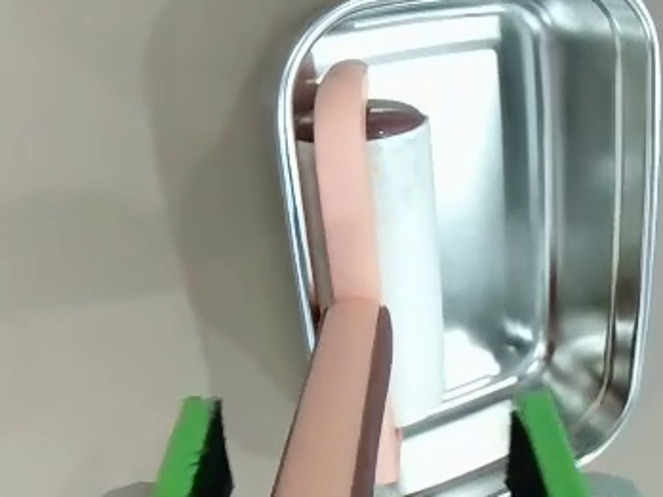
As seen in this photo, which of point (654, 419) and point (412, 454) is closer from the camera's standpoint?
point (412, 454)

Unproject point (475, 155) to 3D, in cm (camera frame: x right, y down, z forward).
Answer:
(5.4, -3.5, 25.4)

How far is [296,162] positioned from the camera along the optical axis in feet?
0.563

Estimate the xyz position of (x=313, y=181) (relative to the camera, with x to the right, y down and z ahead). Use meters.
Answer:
(-0.005, -0.018, 0.182)

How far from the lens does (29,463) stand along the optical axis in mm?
234

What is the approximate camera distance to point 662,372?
0.343 m

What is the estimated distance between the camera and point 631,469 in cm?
36.4

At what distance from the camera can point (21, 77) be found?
0.192m

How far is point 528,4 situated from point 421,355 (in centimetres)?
12.9

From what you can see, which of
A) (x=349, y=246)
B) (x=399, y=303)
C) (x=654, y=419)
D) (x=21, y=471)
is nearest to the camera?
(x=349, y=246)

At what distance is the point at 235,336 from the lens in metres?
0.247

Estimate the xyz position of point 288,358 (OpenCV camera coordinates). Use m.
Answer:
(-0.016, 0.041, 0.257)

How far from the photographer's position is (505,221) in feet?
0.884

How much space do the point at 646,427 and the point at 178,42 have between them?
31.8cm

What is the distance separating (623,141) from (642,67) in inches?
1.14

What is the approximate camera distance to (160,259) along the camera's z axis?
22.7cm

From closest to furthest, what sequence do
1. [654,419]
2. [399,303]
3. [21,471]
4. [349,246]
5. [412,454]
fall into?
[349,246] < [399,303] < [21,471] < [412,454] < [654,419]

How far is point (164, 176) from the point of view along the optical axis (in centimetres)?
21.8

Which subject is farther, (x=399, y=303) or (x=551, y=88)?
(x=551, y=88)

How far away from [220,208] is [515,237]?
0.120m

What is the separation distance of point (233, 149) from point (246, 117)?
11 millimetres

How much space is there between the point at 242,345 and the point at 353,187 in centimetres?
9.9

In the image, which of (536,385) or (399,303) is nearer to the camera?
(399,303)
